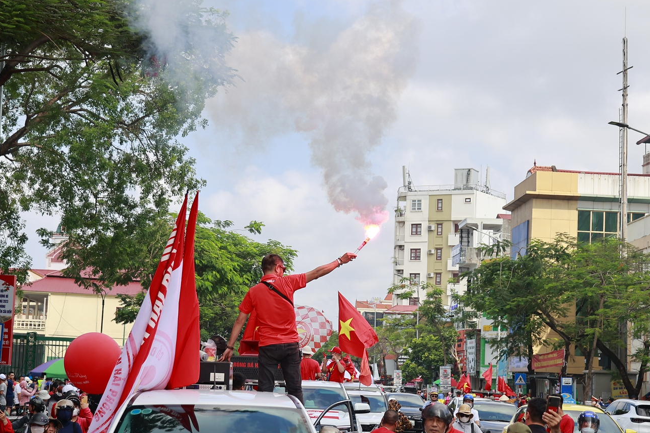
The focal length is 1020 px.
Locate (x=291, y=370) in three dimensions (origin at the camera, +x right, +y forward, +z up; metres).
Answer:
(-0.36, 10.62, -1.62)

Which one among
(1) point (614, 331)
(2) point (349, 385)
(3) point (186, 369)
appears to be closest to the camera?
(3) point (186, 369)

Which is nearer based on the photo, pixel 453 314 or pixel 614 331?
pixel 614 331

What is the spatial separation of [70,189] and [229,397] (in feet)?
50.6

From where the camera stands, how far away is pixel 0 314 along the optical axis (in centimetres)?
1977

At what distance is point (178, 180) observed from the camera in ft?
74.5

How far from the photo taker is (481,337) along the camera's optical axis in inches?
3037

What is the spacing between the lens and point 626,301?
3595cm

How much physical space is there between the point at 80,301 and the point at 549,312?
3968cm

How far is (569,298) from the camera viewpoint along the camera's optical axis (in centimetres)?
4387

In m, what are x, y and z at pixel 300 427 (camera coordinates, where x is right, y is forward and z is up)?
(-0.17, 6.90, -1.44)

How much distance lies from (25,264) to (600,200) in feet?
156

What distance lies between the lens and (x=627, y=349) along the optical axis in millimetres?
51168

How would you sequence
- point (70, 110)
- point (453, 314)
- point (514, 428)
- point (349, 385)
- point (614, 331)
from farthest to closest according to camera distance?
point (453, 314) → point (614, 331) → point (349, 385) → point (70, 110) → point (514, 428)

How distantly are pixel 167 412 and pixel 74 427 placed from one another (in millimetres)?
5304

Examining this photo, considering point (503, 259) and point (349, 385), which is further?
point (503, 259)

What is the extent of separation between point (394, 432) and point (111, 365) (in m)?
5.09

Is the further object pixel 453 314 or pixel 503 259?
pixel 453 314

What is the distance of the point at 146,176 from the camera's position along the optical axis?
21825 mm

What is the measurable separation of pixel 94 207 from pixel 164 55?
984cm

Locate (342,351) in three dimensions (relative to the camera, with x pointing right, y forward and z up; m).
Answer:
(0.46, 26.54, -3.55)

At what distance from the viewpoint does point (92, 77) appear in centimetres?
1958

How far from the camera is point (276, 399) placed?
24.4 feet
